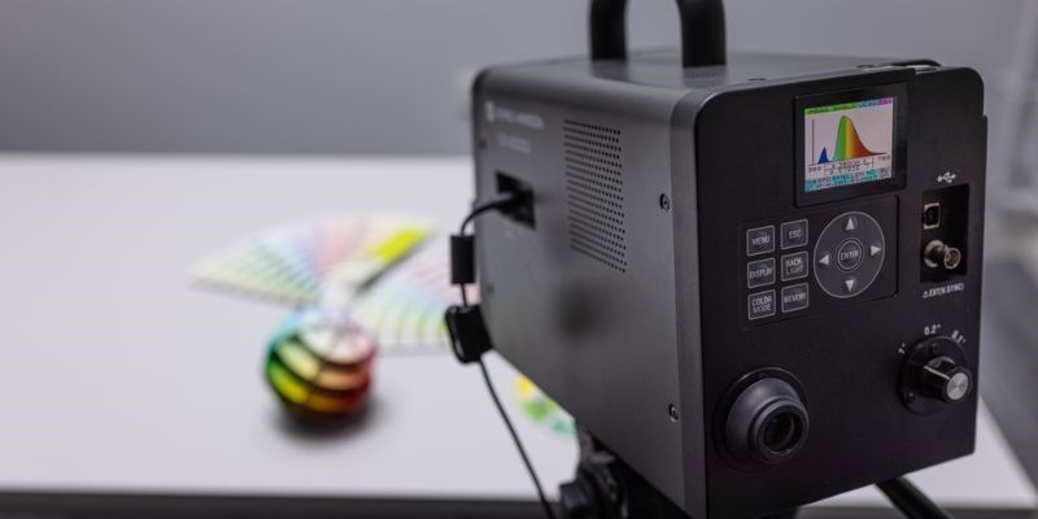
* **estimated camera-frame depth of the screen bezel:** 74 centimetres
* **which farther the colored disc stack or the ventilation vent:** the colored disc stack
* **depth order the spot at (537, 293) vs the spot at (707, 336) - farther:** the spot at (537, 293)
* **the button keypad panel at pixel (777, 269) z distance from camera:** 72 centimetres
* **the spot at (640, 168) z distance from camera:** 75 centimetres
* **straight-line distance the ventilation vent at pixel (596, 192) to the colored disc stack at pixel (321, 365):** 53 centimetres
